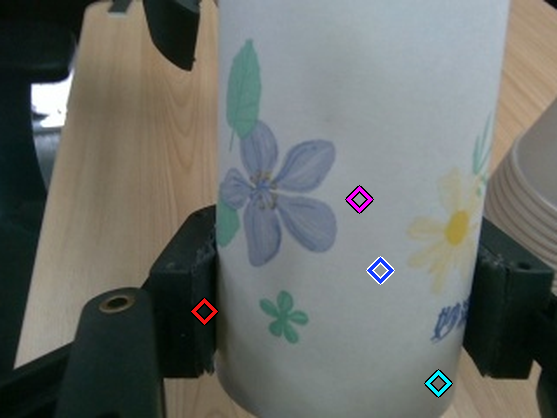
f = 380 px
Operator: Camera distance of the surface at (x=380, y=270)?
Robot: Approx. 0.061 metres
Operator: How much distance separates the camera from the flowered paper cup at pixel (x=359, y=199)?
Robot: Approx. 0.058 metres
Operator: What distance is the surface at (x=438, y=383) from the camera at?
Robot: Approx. 0.073 metres
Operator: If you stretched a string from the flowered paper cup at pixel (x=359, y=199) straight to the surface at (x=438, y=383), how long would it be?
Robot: Approx. 0.043 metres
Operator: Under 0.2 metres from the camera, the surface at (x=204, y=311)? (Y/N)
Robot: Y
